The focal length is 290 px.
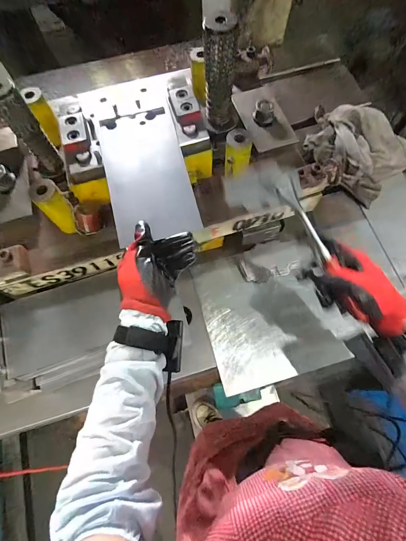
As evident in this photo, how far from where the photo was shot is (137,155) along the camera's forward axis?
445mm

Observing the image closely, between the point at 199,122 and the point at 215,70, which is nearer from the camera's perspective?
the point at 215,70

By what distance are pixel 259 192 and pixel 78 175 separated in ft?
0.901

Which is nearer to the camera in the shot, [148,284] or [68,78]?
[148,284]

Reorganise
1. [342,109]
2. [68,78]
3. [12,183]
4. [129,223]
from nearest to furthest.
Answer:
[129,223]
[12,183]
[342,109]
[68,78]

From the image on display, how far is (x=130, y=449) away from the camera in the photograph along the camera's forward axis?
0.299 metres

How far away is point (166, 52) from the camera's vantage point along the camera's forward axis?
117.9 cm

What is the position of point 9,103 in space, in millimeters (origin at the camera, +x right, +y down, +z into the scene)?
(-253, -219, 378)

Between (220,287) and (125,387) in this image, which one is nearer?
(125,387)

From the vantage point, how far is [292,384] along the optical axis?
4.071 ft

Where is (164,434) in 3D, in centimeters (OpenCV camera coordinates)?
(-16.4, 69.8, 122.5)

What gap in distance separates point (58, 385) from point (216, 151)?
51.2cm

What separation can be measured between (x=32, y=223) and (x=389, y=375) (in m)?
0.583

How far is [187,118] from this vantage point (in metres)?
0.459

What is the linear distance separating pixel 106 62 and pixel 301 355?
1.332 m

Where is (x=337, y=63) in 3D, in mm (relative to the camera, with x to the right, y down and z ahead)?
(358, -550, 768)

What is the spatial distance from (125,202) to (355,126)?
578 mm

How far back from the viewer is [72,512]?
0.861 feet

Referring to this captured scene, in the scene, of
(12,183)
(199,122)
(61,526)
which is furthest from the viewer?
(12,183)

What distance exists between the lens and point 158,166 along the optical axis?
44.0cm

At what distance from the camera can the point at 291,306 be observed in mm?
571

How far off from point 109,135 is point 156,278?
25.7 cm

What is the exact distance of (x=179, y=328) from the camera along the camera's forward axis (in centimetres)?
39.7
